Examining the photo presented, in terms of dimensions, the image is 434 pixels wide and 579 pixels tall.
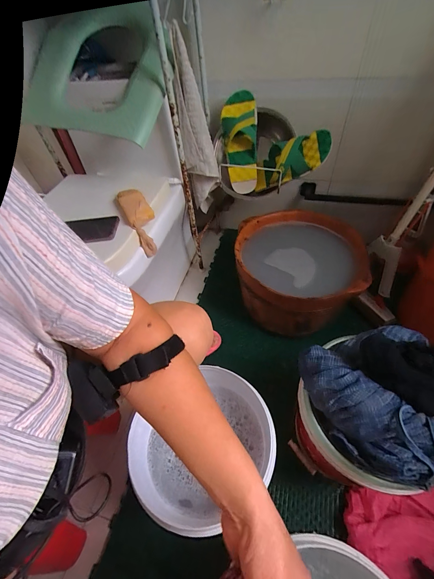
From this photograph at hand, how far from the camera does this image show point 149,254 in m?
0.657

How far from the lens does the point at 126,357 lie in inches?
11.36

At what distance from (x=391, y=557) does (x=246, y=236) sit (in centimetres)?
78.7

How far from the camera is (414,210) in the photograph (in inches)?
28.06

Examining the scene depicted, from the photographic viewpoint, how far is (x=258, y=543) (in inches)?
9.14

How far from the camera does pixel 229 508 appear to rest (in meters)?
0.258

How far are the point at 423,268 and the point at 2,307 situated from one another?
1.008 metres

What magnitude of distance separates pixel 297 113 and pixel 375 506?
1018mm

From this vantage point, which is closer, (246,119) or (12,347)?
(12,347)

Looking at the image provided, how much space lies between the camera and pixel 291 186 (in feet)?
3.190

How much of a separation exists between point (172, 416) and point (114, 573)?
0.579m

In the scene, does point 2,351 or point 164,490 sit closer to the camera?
point 2,351

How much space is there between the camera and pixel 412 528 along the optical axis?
511 millimetres

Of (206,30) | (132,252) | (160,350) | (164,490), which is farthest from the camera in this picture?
(206,30)

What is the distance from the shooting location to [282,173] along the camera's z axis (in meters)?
0.744

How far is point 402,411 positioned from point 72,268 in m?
0.491

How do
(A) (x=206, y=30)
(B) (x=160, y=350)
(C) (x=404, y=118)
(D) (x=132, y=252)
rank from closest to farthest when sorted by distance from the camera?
(B) (x=160, y=350) → (D) (x=132, y=252) → (A) (x=206, y=30) → (C) (x=404, y=118)

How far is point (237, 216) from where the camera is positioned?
110.9 cm

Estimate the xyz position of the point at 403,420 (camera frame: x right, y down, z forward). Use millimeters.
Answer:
(281, 197, 406)

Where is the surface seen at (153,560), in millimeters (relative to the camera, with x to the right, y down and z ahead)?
(-137, 583, 581)

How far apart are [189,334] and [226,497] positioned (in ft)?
0.592

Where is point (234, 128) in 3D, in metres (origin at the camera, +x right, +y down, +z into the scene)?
(0.048, -0.447, 0.750)

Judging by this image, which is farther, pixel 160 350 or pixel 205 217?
pixel 205 217
